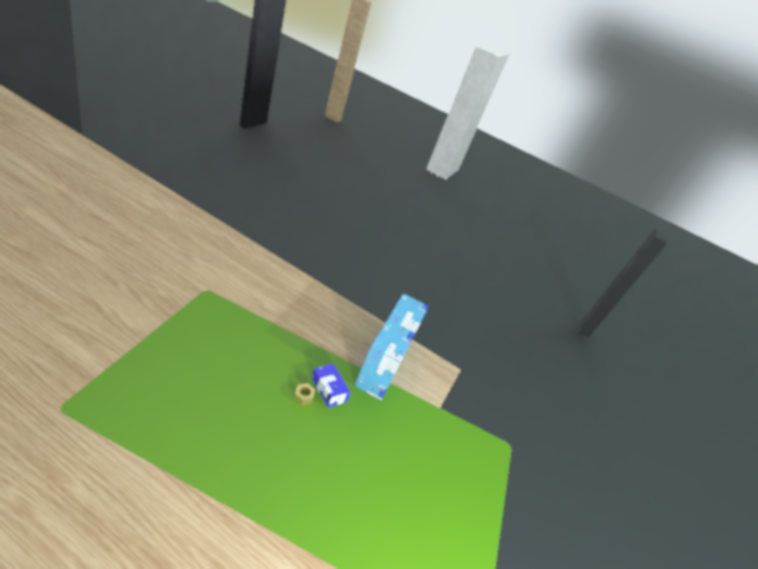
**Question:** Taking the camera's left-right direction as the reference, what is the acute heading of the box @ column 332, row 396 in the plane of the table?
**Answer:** about 58 degrees

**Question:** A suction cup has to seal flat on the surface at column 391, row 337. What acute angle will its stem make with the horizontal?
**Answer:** about 90 degrees

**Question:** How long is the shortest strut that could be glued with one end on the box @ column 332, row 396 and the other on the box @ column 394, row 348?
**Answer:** about 31mm

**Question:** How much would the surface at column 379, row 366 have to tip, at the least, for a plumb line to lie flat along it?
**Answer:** about 0 degrees

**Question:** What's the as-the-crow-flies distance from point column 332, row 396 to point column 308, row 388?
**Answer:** about 46mm

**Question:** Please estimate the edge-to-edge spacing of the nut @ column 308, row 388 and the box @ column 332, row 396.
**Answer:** about 13mm

